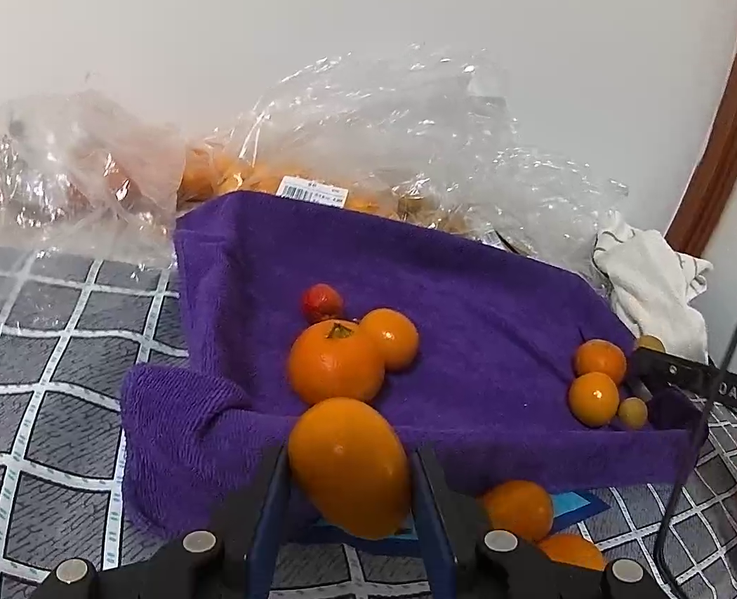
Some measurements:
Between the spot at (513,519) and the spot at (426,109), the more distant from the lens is the spot at (426,109).
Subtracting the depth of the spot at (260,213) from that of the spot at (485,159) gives 148 mm.
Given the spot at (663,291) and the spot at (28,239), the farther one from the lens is the spot at (663,291).
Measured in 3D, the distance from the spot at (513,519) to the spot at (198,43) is 441 mm.
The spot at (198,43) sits 339 mm from the camera.
